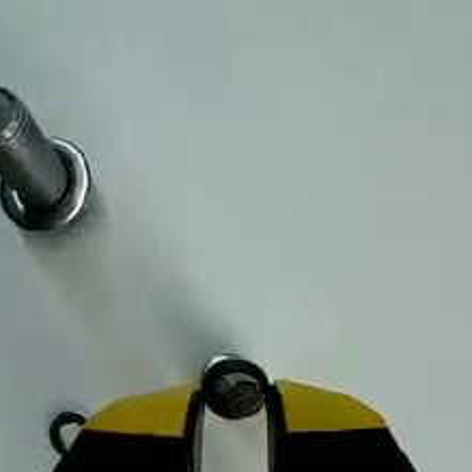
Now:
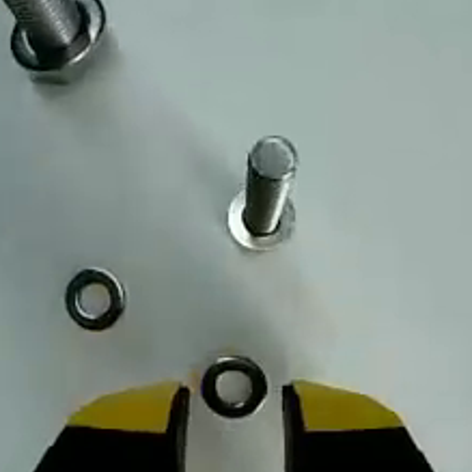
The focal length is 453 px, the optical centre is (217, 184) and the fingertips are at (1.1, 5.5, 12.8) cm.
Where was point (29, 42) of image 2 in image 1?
[18, 199]
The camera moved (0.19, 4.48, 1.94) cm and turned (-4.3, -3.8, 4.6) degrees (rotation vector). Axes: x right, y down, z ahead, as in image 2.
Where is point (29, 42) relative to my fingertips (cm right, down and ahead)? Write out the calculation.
Match in image 1: (18, 199)
Lens distortion: too large to triangulate
Depth ≈ 13.6 cm
Right of the camera ≈ -6.2 cm
Down from the camera ≈ -4.7 cm
Offset = (right, down, depth) − fingertips = (-6.2, -4.7, 13.6) − (1.1, 5.5, 12.8) = (-7.3, -10.2, 0.8) cm
Between the fingers? no
